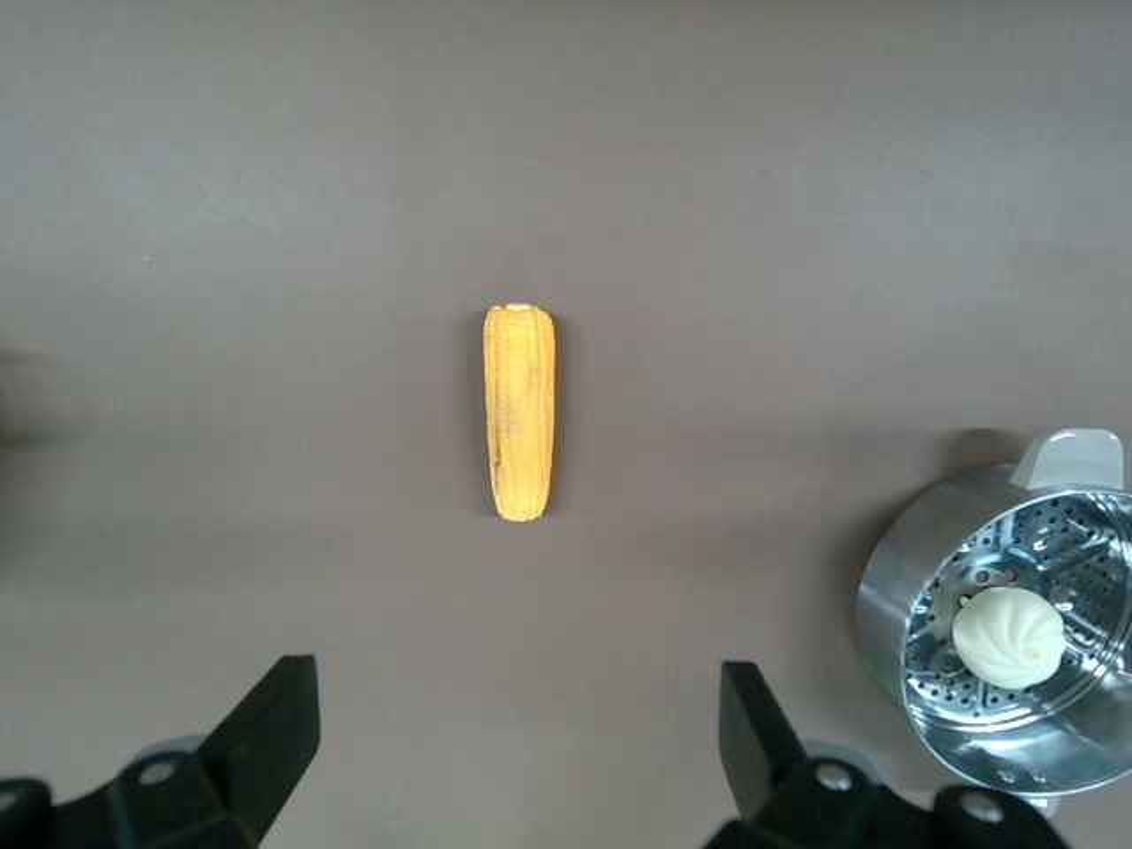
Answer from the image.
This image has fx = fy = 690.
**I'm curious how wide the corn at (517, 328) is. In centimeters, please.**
around 4.7 cm

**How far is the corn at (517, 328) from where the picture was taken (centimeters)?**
around 46.5 cm

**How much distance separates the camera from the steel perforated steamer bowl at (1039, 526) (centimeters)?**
around 53.4 cm

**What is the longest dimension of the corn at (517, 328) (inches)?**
around 6.1 in

